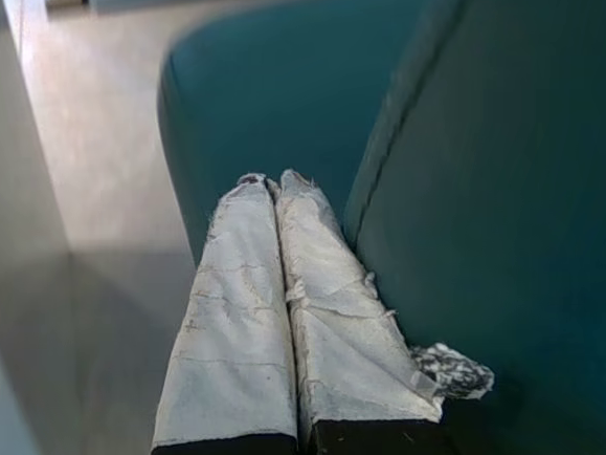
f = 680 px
Estimate the true distance between the spot at pixel 69,81 and the spot at pixel 113,251. No need to be exact. Reply in plain English.
=> 0.7 metres or so.
Work out how far the spot at pixel 41,84 is from the camera's viewpoint. No need to be exact. Reply in plain English.
=> Estimated at 1.7 metres.
Distance, the spot at pixel 126,123 to the spot at pixel 102,273? No need to be exact. Reply in plain English.
=> ~0.5 metres
